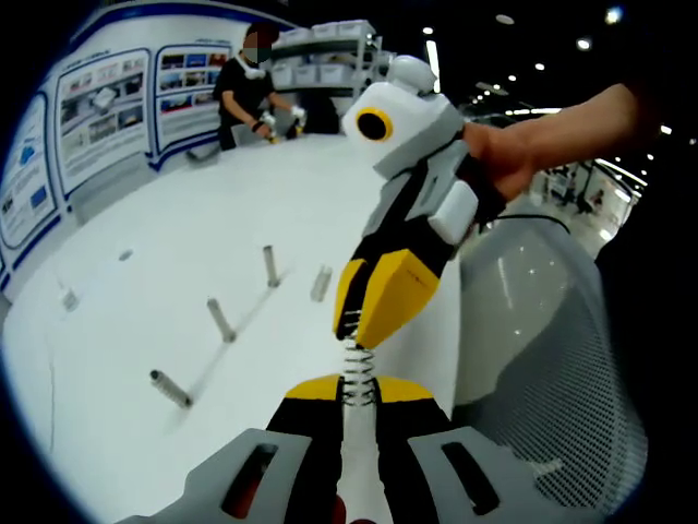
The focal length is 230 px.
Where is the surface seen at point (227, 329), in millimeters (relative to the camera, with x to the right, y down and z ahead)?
(-129, 63, 208)

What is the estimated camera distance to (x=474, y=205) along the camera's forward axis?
111 millimetres

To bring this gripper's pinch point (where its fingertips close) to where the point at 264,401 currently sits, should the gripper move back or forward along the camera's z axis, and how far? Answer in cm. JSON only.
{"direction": "forward", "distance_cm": 5.8}

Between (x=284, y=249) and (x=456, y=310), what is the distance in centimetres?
26.9

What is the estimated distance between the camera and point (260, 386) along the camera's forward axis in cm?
18.4

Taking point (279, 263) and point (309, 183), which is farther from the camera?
point (309, 183)

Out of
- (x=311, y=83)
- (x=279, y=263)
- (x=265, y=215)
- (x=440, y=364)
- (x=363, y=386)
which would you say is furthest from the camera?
(x=311, y=83)

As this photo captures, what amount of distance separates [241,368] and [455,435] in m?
0.207

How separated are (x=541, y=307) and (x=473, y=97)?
6.639m

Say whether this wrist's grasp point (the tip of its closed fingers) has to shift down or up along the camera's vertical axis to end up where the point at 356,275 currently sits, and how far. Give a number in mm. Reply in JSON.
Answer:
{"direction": "up", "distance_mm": 54}

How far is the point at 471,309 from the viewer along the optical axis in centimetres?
29.6

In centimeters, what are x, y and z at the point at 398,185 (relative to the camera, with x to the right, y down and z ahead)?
(3.4, -6.1, 16.1)

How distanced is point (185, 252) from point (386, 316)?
1.248 feet

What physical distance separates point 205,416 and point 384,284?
20.2 cm

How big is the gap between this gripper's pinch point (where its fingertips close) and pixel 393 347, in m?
0.127

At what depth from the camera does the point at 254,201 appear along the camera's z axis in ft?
1.618

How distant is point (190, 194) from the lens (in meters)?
0.531

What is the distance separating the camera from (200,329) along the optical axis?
0.221 meters

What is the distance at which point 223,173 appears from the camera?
693mm

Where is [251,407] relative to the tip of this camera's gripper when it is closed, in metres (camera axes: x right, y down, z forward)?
(-0.094, 0.067, 0.050)

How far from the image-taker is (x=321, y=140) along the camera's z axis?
52.12 inches

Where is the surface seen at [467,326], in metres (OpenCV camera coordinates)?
(0.156, 0.081, 0.281)

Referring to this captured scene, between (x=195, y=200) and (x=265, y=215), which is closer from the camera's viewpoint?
(x=265, y=215)

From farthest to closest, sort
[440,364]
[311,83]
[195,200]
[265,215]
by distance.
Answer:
[311,83] → [195,200] → [265,215] → [440,364]

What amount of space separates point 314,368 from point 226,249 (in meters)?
0.253

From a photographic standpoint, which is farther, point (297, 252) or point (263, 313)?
point (297, 252)

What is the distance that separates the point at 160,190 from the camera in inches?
23.00
